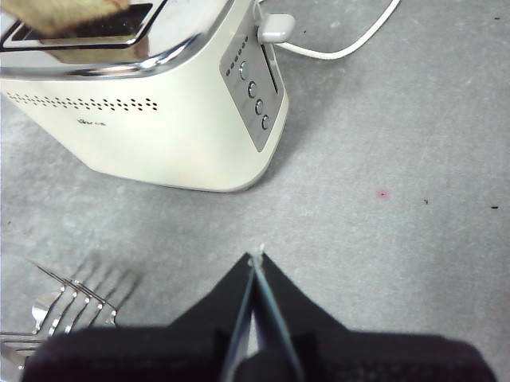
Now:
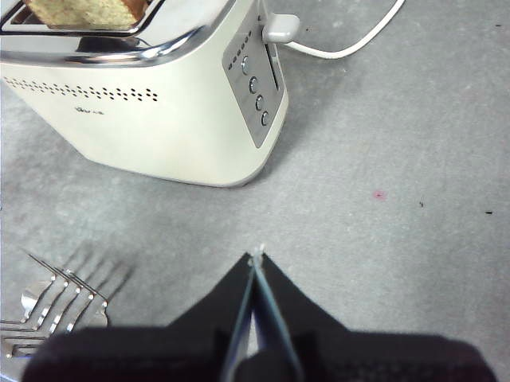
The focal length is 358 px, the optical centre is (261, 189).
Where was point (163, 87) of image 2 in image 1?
[163, 96]
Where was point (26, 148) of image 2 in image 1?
[32, 161]
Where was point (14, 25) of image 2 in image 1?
[15, 42]
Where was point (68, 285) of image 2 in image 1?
[77, 295]
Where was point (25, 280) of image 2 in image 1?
[35, 292]
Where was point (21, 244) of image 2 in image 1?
[29, 256]
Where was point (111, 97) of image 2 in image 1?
[112, 108]
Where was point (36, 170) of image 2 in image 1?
[42, 183]
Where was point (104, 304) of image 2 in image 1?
[113, 313]
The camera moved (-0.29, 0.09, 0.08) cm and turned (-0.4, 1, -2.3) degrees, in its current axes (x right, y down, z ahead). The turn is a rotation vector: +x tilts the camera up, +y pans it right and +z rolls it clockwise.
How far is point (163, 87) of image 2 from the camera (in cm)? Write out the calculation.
In image 1: (163, 96)
Lens distortion: small
Without the rotation = (163, 96) rotated by (0.4, -1, 2.3) degrees = (160, 89)
Disparity in x = 160 - 163 = -3 px, too small to triangulate
Depth by eye ≈ 25.2 cm
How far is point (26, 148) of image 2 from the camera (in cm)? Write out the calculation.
In image 1: (32, 161)
Lens distortion: small
Without the rotation = (32, 161) rotated by (0.4, -1, 2.3) degrees = (24, 149)
Disparity in x = 24 - 26 = -2 px, too small to triangulate
Depth by eye ≈ 50.9 cm
